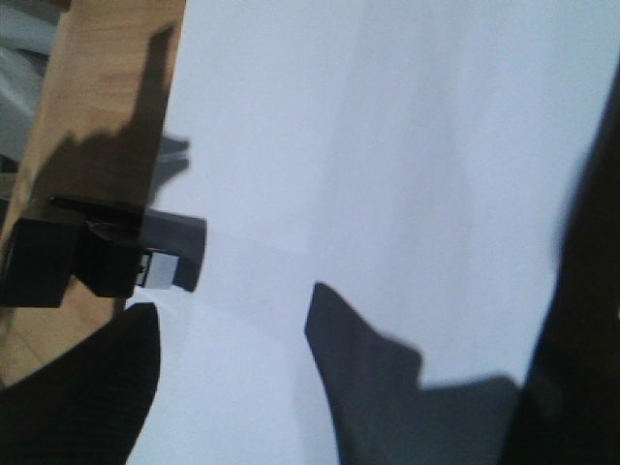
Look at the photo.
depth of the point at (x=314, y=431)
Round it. About 18 cm.
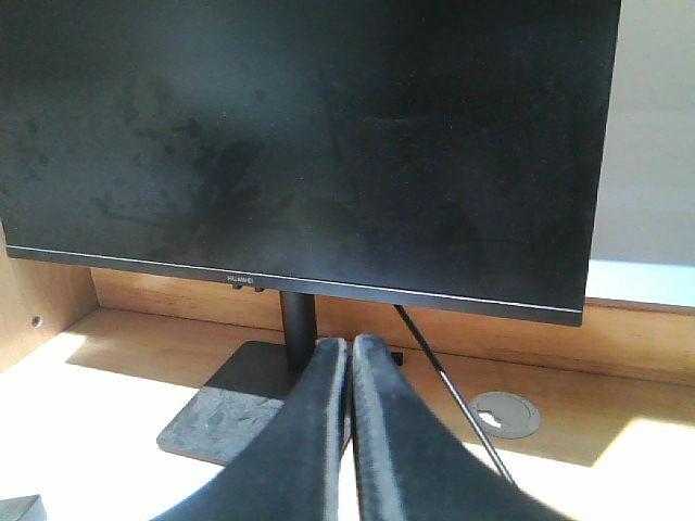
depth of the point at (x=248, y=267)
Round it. About 46 cm.
